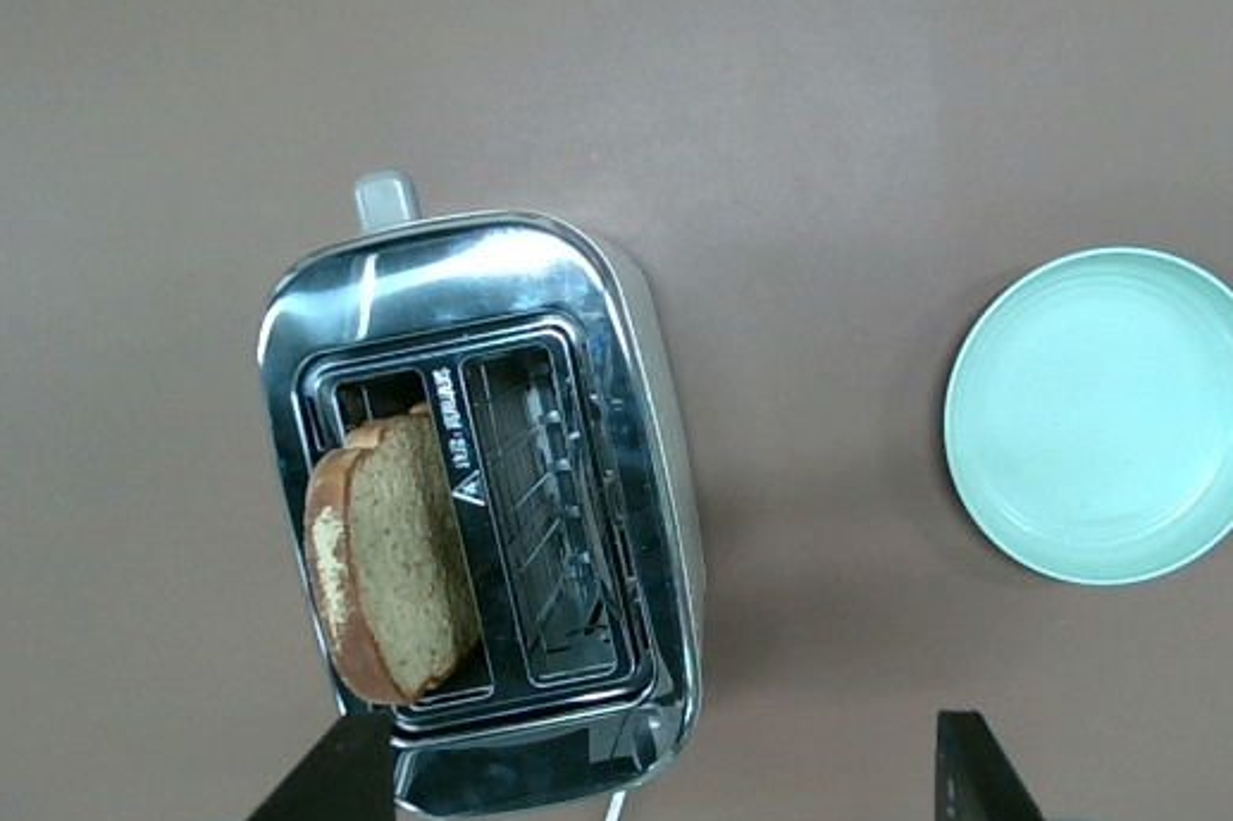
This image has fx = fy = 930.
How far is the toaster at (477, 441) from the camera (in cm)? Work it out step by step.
Real span ≈ 24.6 cm
Edge pixels: (433, 218), (550, 803)
Span in the image = √((550 − 433)² + (803 − 218)²) = 597 px
Distance from the camera = focal length × real span / span in the image = 930 × 24.6 / 597 = 38.3 cm
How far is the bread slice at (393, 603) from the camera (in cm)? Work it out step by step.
Real span ≈ 10.7 cm
Edge pixels: (356, 430), (415, 700)
Span in the image = √((415 − 356)² + (700 − 430)²) = 276 px
Distance from the camera = focal length × real span / span in the image = 930 × 10.7 / 276 = 36.1 cm
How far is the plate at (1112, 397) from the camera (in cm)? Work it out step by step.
Real span ≈ 19.8 cm
Edge pixels: (1112, 249), (1112, 583)
Span in the image = 583 − 249 = 334 px
Distance from the camera = focal length × real span / span in the image = 930 × 19.8 / 334 = 55.1 cm
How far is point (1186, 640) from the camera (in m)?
0.574
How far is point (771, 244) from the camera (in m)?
0.544
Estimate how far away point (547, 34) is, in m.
0.529
